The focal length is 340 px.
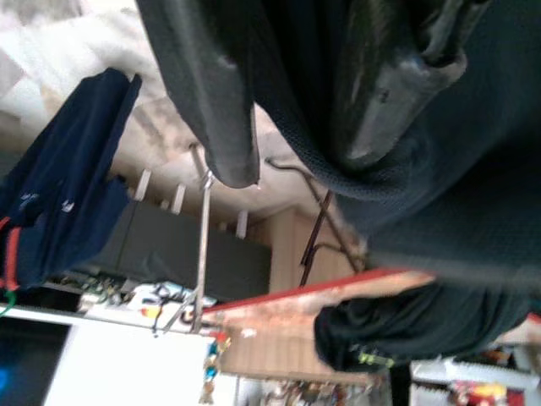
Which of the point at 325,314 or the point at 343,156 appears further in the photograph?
the point at 325,314

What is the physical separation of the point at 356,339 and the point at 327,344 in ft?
0.26

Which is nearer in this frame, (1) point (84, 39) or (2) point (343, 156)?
(2) point (343, 156)

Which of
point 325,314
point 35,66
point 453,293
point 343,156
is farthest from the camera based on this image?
point 35,66

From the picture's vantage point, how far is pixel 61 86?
1.19m

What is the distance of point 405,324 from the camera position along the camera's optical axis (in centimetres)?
67.2

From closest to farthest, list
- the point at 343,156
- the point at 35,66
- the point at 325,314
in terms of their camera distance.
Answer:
the point at 343,156 < the point at 325,314 < the point at 35,66

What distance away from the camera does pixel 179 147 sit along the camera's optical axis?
142.8 cm

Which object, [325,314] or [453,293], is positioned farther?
[325,314]

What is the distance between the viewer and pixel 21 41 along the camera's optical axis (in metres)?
1.04

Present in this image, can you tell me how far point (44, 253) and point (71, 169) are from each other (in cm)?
21.2

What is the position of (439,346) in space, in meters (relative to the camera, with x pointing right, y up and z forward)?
(0.332, -0.274, 0.660)

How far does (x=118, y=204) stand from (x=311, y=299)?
506 millimetres

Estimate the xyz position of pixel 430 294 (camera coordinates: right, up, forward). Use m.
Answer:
(0.298, -0.164, 0.629)

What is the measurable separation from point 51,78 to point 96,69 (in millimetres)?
190

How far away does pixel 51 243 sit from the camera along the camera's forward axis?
2.406 ft

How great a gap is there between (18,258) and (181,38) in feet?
2.83

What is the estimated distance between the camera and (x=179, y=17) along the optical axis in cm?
7.1

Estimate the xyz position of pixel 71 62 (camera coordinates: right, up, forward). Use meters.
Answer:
(-0.642, 0.465, 1.087)

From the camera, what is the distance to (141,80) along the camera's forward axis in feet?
3.56

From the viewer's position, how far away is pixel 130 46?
101.4cm

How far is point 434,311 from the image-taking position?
62.9 cm

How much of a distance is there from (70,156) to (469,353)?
3.384ft
